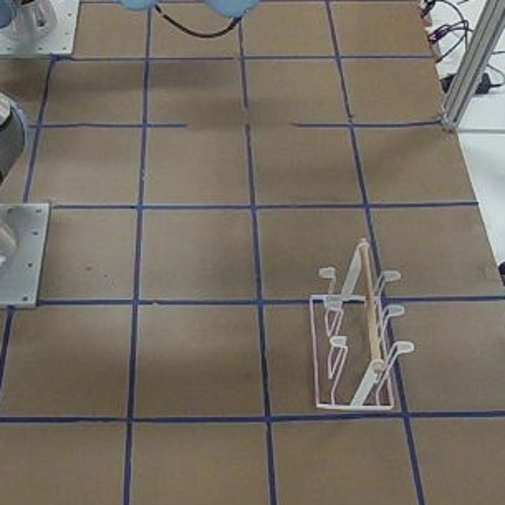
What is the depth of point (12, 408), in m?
1.078
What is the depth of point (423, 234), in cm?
126.0
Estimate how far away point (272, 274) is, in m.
1.214
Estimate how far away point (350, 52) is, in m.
1.559
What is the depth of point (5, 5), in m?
1.338
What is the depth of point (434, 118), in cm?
141.8
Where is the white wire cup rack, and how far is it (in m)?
(353, 353), 1.118 m
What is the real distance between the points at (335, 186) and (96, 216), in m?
0.519
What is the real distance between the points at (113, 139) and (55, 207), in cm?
23.1
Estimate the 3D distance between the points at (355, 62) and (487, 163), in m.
0.410
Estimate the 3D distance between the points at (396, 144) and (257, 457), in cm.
81.5
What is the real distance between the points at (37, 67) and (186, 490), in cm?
112.2
